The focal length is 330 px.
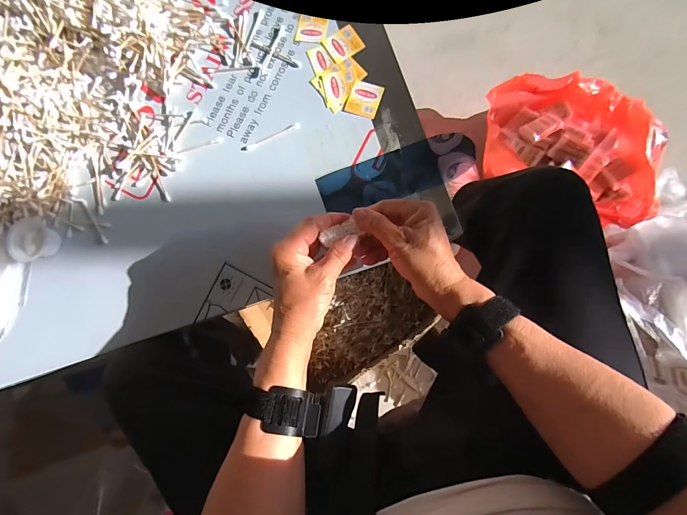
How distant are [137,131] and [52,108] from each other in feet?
0.357

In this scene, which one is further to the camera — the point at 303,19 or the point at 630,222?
the point at 630,222

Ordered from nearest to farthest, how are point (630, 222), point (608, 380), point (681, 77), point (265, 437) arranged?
point (608, 380), point (265, 437), point (630, 222), point (681, 77)

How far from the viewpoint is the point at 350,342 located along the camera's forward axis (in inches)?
29.78

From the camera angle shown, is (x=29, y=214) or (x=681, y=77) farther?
(x=681, y=77)

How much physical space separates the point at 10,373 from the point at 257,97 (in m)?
0.480

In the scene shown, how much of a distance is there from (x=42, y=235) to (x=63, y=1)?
28.8cm

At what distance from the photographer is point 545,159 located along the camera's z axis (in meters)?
0.761

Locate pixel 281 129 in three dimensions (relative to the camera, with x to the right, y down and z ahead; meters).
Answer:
(-0.080, -0.166, 0.432)

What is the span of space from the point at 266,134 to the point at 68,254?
30.0cm

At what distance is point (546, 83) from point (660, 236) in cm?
37.4

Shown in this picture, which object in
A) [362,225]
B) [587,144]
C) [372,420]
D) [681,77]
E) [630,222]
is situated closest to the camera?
[362,225]

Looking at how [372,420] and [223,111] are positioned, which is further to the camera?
[223,111]

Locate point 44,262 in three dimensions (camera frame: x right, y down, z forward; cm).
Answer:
(-38.6, 0.7, 43.2)

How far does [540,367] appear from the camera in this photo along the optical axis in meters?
0.241

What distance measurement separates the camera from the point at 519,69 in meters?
0.908

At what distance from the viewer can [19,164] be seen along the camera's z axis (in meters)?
0.430

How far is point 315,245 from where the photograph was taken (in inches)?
13.35

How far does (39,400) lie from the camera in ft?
2.830

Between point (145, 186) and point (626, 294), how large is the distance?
30.90 inches

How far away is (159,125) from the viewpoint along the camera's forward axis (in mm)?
444

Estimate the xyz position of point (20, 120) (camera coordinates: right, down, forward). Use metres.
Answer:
(-0.399, -0.169, 0.413)

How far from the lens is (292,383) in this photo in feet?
0.936
